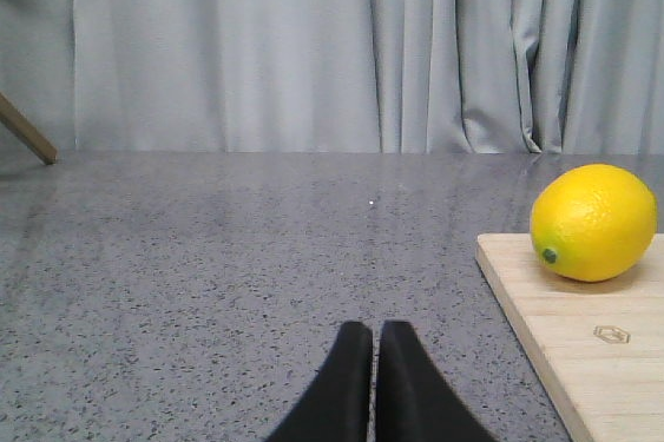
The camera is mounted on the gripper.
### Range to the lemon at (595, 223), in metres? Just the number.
0.326

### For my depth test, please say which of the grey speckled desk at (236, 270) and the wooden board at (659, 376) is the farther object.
grey speckled desk

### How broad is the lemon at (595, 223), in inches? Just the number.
2.8

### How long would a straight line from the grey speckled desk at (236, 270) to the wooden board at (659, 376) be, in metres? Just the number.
0.269

